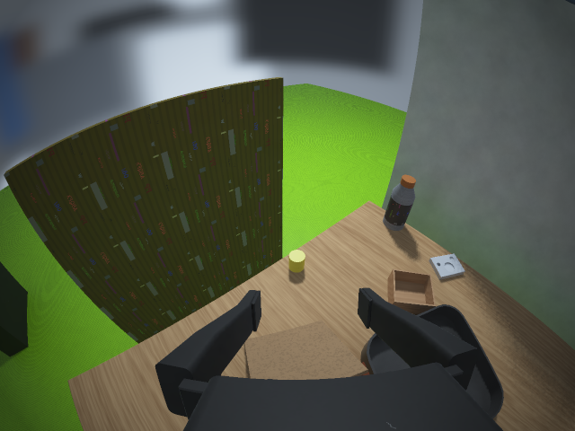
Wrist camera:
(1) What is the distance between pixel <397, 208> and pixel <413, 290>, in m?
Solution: 0.167
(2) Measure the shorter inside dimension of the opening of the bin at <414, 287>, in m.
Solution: 0.060
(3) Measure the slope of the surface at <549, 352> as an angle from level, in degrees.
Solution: 0
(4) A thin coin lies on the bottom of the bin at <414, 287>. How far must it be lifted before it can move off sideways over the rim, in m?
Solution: 0.027
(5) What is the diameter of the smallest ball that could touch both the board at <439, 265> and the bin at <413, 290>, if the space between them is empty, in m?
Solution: 0.038
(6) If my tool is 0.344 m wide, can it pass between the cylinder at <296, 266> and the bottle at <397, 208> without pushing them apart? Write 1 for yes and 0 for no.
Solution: 0
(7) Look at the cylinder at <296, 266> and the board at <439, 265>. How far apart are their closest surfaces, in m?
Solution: 0.251
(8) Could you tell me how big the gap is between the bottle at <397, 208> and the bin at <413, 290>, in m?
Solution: 0.132
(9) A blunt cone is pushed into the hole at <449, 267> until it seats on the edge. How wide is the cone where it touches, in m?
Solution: 0.024
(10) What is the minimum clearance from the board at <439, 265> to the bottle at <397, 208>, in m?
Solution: 0.095
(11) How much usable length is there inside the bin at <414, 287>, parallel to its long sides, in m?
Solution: 0.068
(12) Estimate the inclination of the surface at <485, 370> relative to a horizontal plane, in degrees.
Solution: 89
